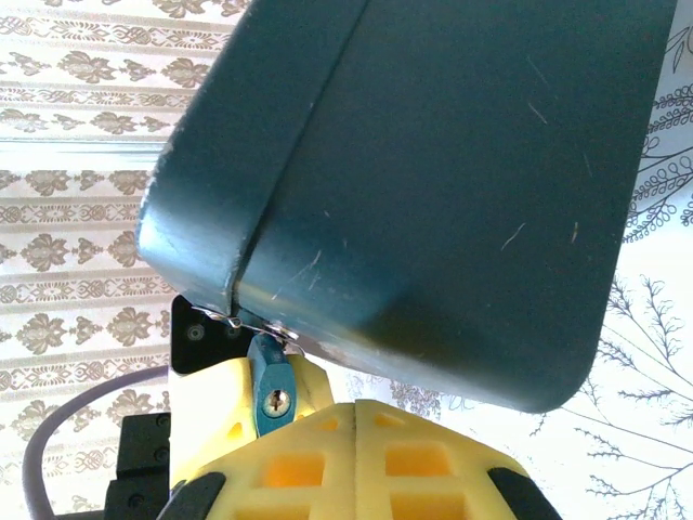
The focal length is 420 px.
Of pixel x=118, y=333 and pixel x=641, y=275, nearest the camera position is pixel x=641, y=275.
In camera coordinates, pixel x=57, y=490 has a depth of 0.66 m.
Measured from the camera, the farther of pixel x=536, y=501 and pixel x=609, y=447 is pixel x=609, y=447.
